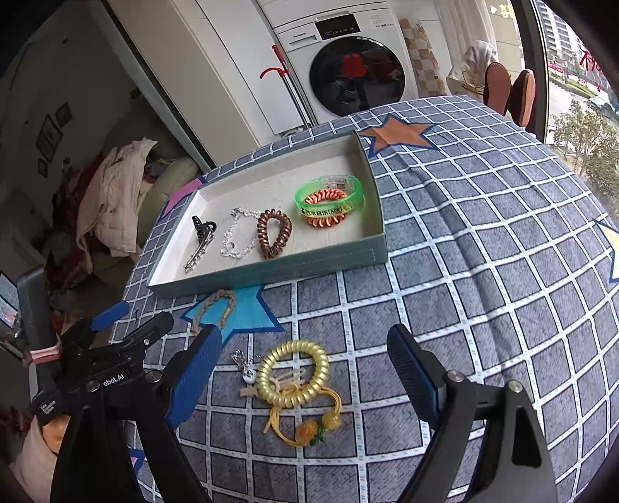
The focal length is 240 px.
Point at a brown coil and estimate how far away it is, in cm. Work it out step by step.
Location: (265, 217)
Opposite edges: (257, 234), (291, 232)
Size in pixels = √((291 - 257)² + (234 - 232)²) = 34 px
True size ≈ 3.7 cm
Depth = focal length × true size / size in pixels = 240 × 3.7 / 34 = 26.1 cm
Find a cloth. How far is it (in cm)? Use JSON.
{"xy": [108, 208], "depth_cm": 84.2}
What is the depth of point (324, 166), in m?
0.32
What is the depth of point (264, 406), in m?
0.16
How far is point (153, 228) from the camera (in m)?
0.47
